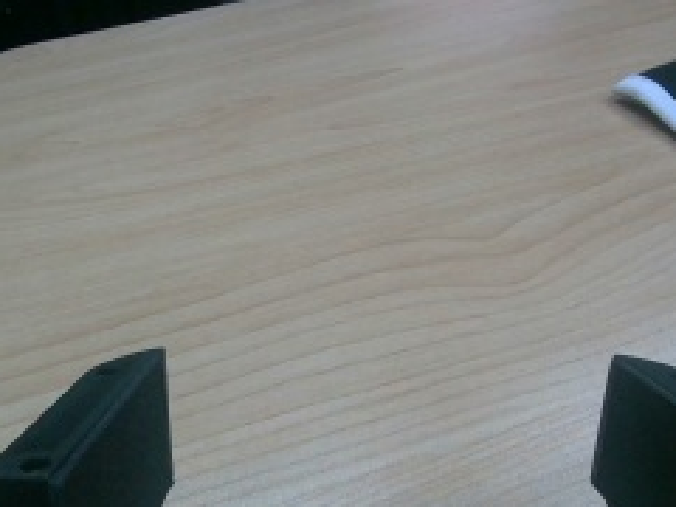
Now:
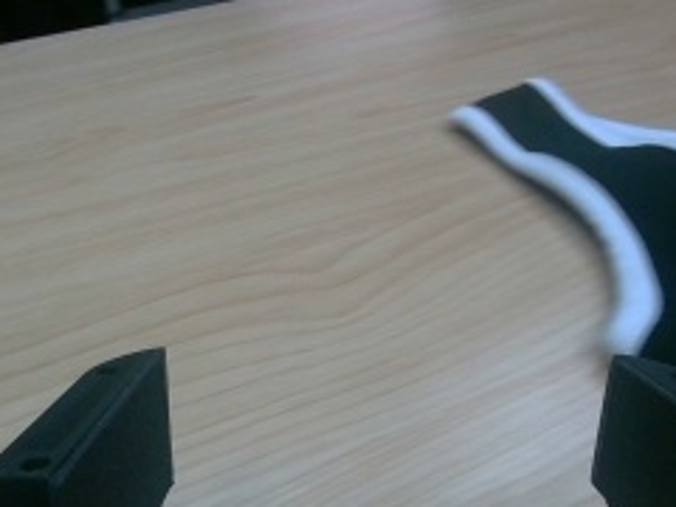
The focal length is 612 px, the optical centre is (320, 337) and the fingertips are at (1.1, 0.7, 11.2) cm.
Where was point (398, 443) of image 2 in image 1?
[588, 412]
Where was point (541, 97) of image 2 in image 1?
out of view
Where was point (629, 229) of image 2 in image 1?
out of view
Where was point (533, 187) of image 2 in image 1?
out of view
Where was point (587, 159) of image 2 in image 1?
out of view
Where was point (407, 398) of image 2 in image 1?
[594, 368]
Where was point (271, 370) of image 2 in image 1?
[446, 333]
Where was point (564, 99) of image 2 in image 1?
out of view
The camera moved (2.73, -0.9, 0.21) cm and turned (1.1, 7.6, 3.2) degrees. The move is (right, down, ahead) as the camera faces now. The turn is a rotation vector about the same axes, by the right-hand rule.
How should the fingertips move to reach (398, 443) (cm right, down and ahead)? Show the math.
Match in image 1: (588, 412)
Lens distortion: small
Corrected for the turn = (588, 412) rotated by (-1.1, -7.6, -3.2) degrees = (500, 408)
Parallax in x = 500 - 398 = 102 px
Pixels from centre = 500 - 320 = 180 px
Depth = (focal length * move right - pixels from centre * move ahead) / parallax = (612 * 2.73 - 180 * 0.21) / 102 = (1670.76 - 37.8) / 102 = 1632.96 / 102 = 16.0 cm
Right of the camera = (x - centre x) * depth / focal length = (398 - 320) * 16.0 / 612 = 2.0 cm
Down from the camera = (y - centre y) * depth / focal length = (443 - 337) * 16.0 / 612 = 2.8 cm
From the fingertips = (right, down, depth) - fingertips = (2.0, 2.8, 16.0) - (1.1, 0.7, 11.2) = (0.9, 2.1, 4.8) cm
If I closed now, would that point be between the fingertips? no
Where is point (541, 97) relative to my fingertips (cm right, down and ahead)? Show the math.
Match in image 1: out of view, so can't triangulate
Estimated depth ~ 27.4 cm
Right of the camera = (x - centre x) * depth / focal length = (541 - 320) * 27.4 / 612 = 9.9 cm
Down from the camera = (y - centre y) * depth / focal length = (97 - 337) * 27.4 / 612 = -10.7 cm
From the fingertips = (right, down, depth) - fingertips = (9.9, -10.7, 27.4) - (1.1, 0.7, 11.2) = (8.8, -11.4, 16.2) cm
If I closed now, would that point be between the fingertips? no
